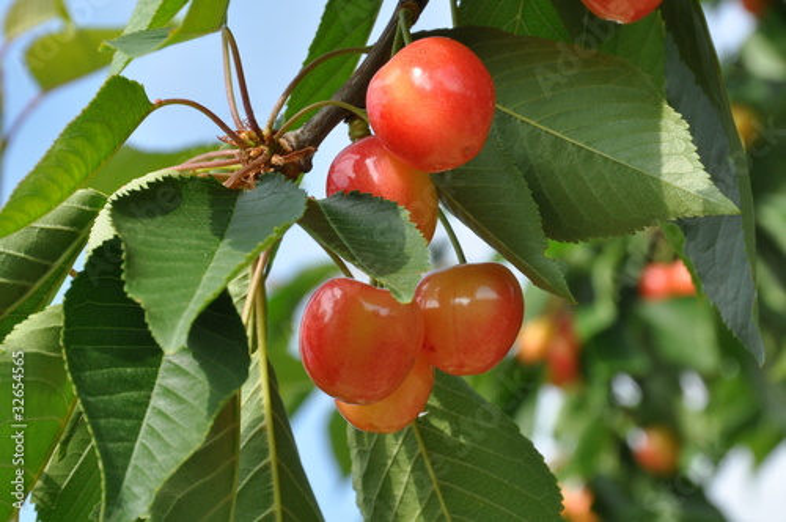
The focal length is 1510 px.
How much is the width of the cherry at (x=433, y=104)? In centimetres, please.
2.3 centimetres.
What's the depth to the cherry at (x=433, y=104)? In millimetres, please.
252 millimetres.
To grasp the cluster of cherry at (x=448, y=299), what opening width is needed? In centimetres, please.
3.5 centimetres.
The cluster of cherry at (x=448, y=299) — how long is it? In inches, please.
2.7 inches.
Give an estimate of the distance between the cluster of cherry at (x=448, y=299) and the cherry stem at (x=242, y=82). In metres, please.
0.058 metres.
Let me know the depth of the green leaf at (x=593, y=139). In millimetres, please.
273 millimetres.
